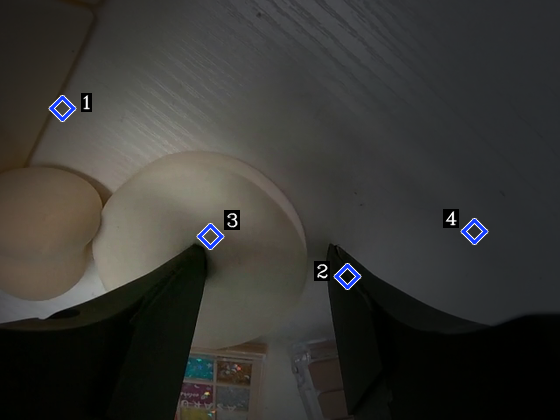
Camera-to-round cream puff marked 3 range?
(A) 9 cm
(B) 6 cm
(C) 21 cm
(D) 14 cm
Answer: D
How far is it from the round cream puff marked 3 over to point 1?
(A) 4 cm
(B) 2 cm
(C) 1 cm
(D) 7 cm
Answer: D
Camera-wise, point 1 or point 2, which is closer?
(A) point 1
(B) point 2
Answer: B
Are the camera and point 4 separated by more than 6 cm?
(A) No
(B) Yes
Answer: B
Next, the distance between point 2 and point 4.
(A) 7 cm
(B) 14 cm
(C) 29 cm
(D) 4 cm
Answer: A
